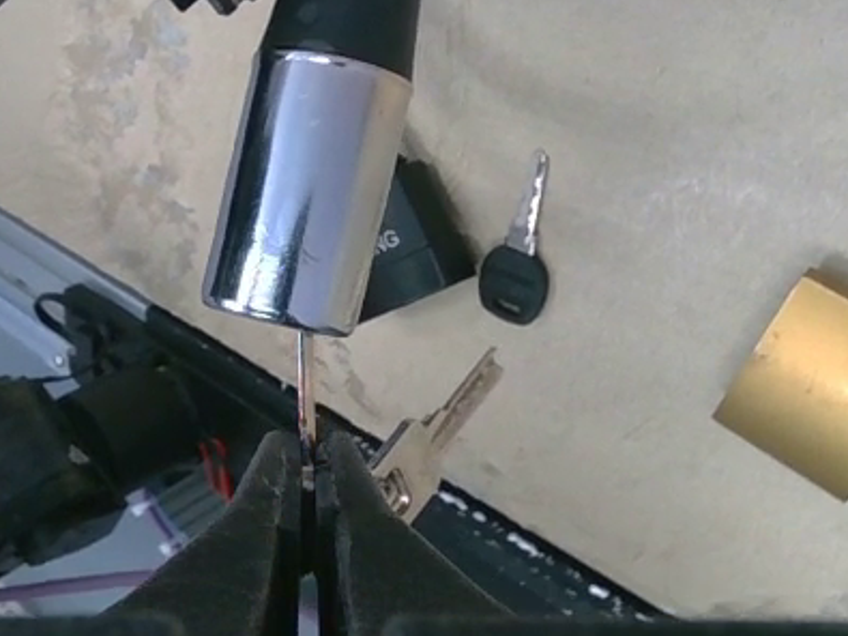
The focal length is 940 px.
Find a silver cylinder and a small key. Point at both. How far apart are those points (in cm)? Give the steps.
Silver cylinder: pixel (325, 102), depth ≈ 13.8 cm
Small key: pixel (514, 273), depth ≈ 33.5 cm
Offset in the image plane ≈ 6.9 cm
Depth offset = 33.5 - 13.8 = 19.7 cm
Total distance = √(offset in the image plane² + depth offset²) = √(6.9² + 19.7²) = 20.9 cm
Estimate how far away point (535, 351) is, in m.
0.348
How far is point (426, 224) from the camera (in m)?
0.335
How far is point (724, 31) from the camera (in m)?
0.260
